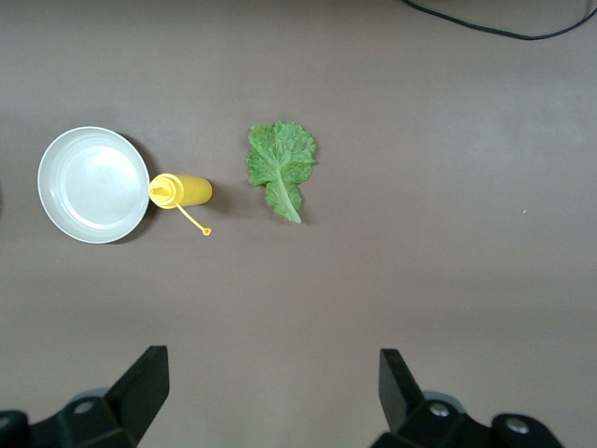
Are the gripper fingertips closer than 0.2 m to the yellow squeeze bottle at (171, 190)?
no
